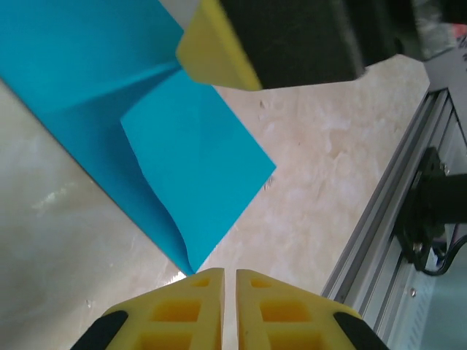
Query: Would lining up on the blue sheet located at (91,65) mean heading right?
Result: Nope.
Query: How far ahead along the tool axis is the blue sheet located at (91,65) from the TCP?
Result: 3.1 inches.
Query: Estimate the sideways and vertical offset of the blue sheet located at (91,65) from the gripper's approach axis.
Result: Left: 2.7 inches / up: 2.4 inches.
